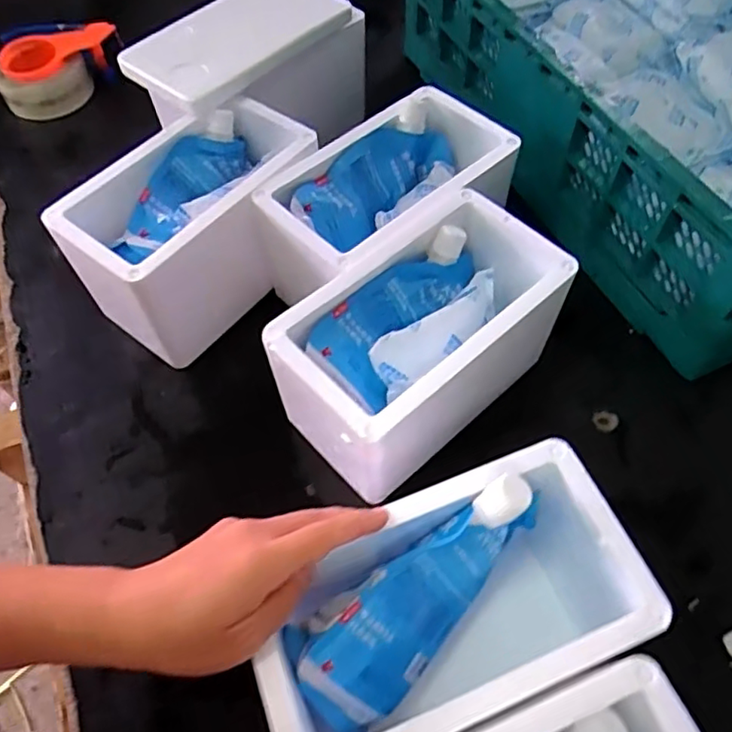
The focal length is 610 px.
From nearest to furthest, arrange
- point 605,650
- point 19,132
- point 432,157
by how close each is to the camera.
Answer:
point 605,650, point 432,157, point 19,132

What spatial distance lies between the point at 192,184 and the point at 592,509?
17.93 inches

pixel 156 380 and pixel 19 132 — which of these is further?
pixel 19 132

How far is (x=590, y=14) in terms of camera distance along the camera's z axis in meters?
0.695

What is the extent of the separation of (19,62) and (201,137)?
1.344 ft

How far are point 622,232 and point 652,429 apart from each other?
18.7cm

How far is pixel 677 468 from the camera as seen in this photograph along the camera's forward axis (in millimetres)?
530

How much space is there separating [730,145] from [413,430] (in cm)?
50.1

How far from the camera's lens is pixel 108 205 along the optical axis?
0.536 m

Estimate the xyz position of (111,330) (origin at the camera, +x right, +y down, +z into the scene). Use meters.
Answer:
(-0.249, -0.035, 0.593)

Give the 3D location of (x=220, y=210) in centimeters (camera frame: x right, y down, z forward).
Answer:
(-12.2, -13.0, 50.8)

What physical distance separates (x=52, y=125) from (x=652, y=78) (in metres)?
0.748

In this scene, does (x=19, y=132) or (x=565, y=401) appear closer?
(x=565, y=401)

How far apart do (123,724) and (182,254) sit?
0.355 metres

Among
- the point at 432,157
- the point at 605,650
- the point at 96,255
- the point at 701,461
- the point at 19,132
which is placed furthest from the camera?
the point at 19,132

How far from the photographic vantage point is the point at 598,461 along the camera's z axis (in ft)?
1.731

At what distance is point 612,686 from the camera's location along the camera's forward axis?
1.049 ft

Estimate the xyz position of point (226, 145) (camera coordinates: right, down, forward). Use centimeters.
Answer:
(-13.8, -21.7, 59.7)

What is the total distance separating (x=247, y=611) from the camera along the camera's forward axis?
1.042 ft

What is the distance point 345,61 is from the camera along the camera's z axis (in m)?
0.684

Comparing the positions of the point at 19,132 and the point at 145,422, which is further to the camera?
the point at 19,132

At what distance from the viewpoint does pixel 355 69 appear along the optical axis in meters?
0.707

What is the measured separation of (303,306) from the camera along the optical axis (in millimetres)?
453
